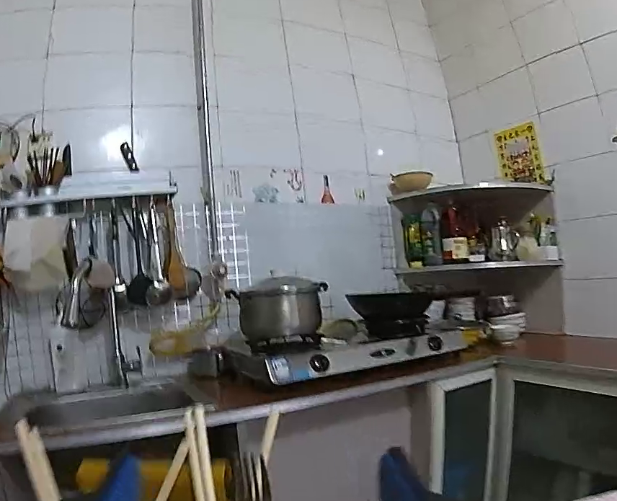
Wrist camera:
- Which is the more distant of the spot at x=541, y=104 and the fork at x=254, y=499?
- the spot at x=541, y=104
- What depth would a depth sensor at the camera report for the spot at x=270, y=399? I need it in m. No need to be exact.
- 1.0 metres
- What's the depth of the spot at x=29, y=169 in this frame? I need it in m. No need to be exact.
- 1.2 metres
